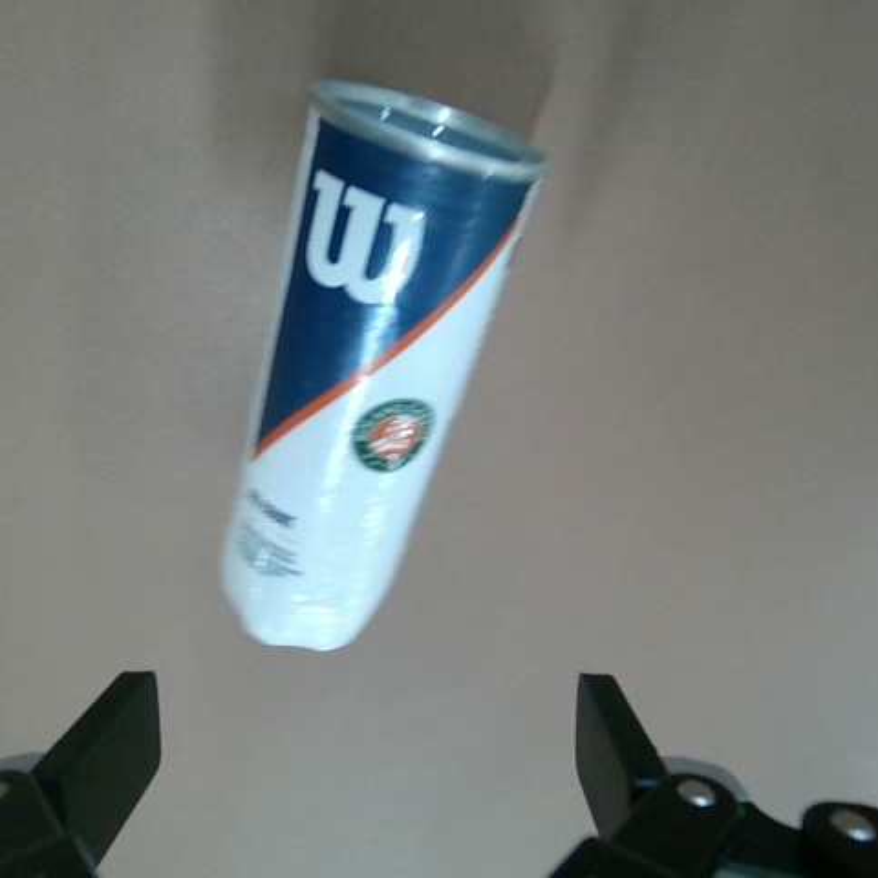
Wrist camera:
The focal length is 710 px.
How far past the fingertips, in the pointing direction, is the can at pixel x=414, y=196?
Estimated 3.8 cm.
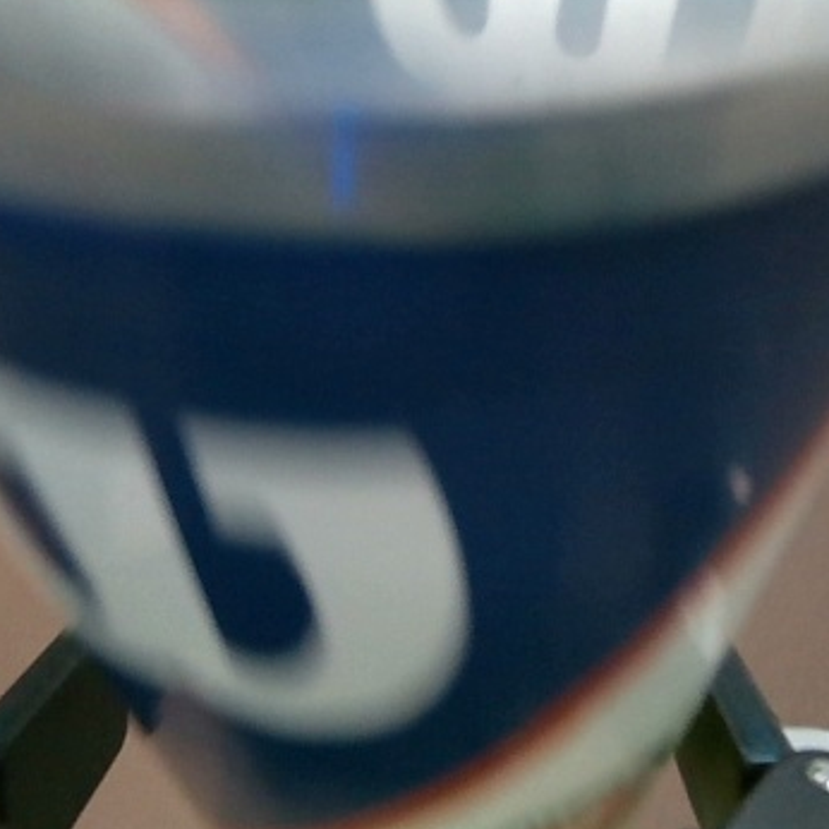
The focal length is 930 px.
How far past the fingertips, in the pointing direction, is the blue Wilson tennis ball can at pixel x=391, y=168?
Estimated 8.5 cm.
